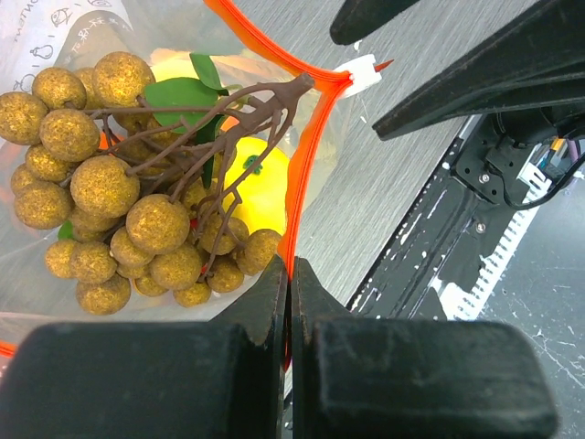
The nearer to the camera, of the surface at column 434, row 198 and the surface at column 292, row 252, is the surface at column 292, row 252.
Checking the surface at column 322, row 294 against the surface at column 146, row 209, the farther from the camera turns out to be the surface at column 146, row 209.
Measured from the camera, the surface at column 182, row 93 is 16.4 centimeters away.
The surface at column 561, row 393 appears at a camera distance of 40.2 centimeters.
